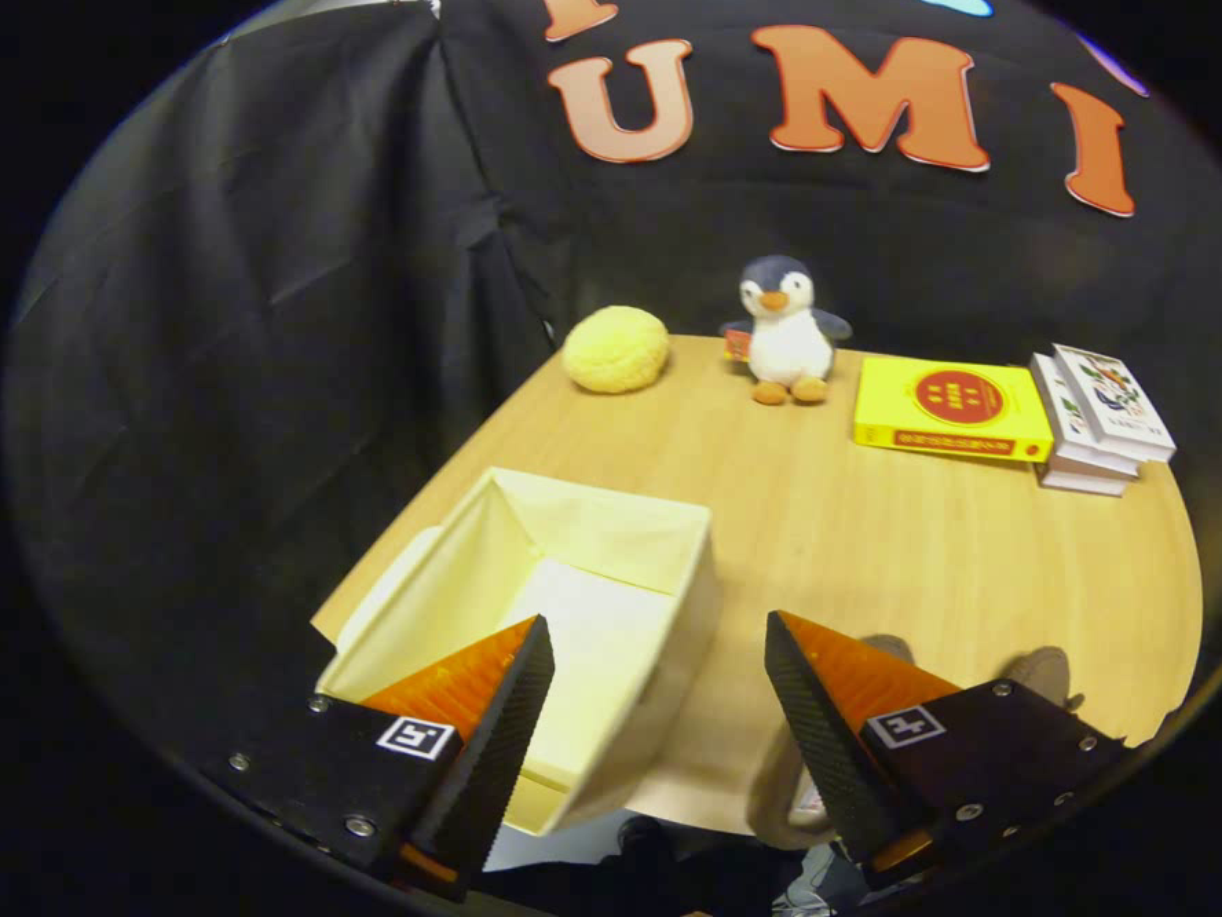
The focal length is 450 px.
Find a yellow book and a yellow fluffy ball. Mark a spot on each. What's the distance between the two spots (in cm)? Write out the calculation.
Yellow book: pixel (952, 408), depth ≈ 47.3 cm
Yellow fluffy ball: pixel (615, 349), depth ≈ 64.1 cm
Gap in the image plane ≈ 44.0 cm
Depth gap = 64.1 - 47.3 = 16.8 cm
Straight-line distance = √(gap in the image plane² + depth gap²) = √(44.0² + 16.8²) = 47.1 cm
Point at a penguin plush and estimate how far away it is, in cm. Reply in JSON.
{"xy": [785, 332], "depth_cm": 58.9}
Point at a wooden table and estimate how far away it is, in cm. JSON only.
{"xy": [939, 545], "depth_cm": 38.4}
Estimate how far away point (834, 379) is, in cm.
63.2
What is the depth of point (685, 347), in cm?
77.2
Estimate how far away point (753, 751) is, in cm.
26.8
